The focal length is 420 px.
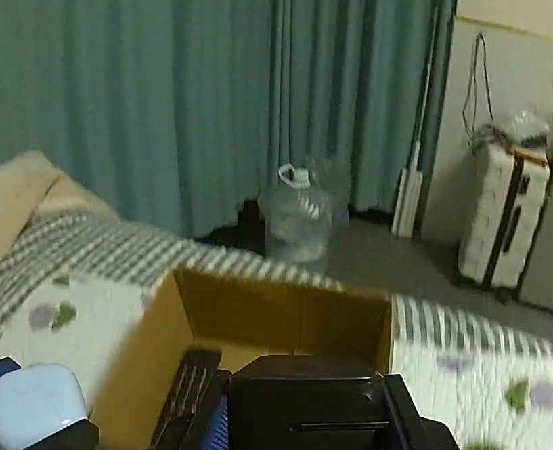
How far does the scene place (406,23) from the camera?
5.954 feet

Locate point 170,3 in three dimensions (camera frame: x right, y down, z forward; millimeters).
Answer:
(-405, -835, 1377)

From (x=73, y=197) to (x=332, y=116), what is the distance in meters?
1.629

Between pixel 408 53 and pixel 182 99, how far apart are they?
1.097 metres

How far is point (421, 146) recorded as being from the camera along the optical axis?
200.0cm

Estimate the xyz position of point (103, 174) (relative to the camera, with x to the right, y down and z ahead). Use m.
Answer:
(-0.604, -0.187, 1.373)

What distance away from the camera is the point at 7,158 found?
999 millimetres

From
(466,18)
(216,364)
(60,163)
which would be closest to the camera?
(216,364)

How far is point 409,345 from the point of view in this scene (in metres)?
0.444

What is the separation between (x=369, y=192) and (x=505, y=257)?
87.6cm

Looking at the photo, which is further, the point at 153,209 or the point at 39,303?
the point at 153,209

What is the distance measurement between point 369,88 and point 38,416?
207.3 centimetres

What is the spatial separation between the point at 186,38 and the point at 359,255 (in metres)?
1.263

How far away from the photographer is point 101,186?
1.375 m

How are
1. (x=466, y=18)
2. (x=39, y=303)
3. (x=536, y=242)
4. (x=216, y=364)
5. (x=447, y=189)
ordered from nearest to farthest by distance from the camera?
(x=216, y=364), (x=39, y=303), (x=536, y=242), (x=466, y=18), (x=447, y=189)

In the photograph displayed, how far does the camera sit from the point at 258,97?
214.0 centimetres

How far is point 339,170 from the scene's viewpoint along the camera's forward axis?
2.101 m

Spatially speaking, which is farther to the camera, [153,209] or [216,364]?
[153,209]

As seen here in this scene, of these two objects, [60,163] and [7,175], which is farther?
[60,163]

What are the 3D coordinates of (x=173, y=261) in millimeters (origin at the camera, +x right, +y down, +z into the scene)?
(-149, 50, 589)

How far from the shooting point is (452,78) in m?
1.771

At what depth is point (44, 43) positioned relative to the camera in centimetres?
101.7

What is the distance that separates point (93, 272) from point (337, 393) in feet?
1.777
